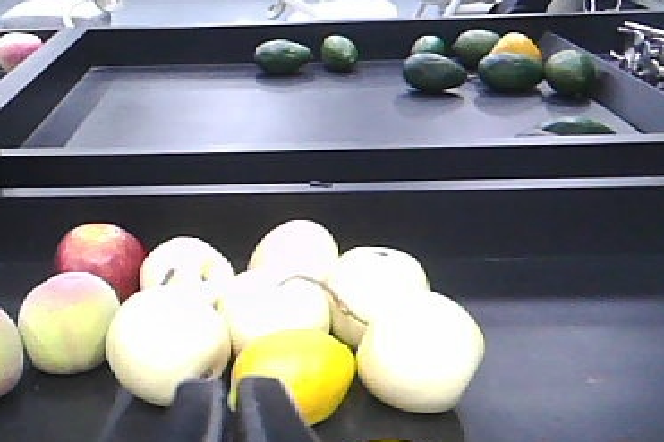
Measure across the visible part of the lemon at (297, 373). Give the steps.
Physical span ≈ 7.8 cm
Edge pixels: (236, 361), (351, 385)
Span in the image = √((351 - 236)² + (385 - 361)²) = 117 px
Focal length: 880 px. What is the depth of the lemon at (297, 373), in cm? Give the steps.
Distance = focal length × physical span / span in the image = 880 × 7.8 / 117 = 58.7 cm
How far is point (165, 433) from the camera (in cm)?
9.7
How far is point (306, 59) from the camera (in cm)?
149.1
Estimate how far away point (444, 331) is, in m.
0.570
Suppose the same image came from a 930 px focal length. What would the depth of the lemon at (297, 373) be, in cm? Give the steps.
Distance = focal length × physical span / span in the image = 930 × 7.8 / 117 = 62.0 cm
